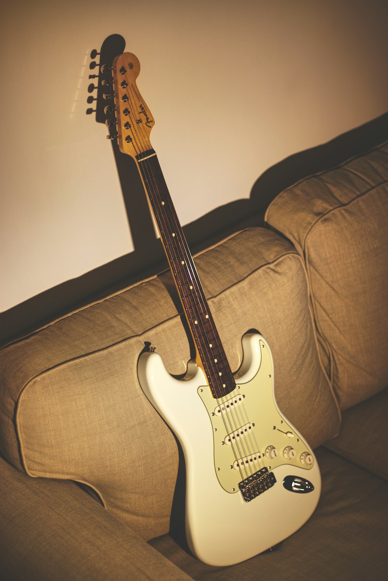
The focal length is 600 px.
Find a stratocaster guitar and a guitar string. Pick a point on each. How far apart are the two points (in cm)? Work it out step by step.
Stratocaster guitar: pixel (212, 398), depth ~ 111.4 cm
Guitar string: pixel (200, 303), depth ~ 113.1 cm
Offset across the image ~ 17.6 cm
Depth offset = 113.1 - 111.4 = 1.7 cm
Total distance = sqrt(offset across the image**2 + depth offset**2) = sqrt(17.6**2 + 1.7**2) = 17.7 cm
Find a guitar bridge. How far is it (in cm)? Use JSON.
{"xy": [256, 484], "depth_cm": 113.7}
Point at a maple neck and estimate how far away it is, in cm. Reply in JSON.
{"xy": [186, 278], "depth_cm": 112.5}
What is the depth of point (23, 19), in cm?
110.3
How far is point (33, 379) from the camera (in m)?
1.040
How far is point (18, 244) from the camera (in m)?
1.219
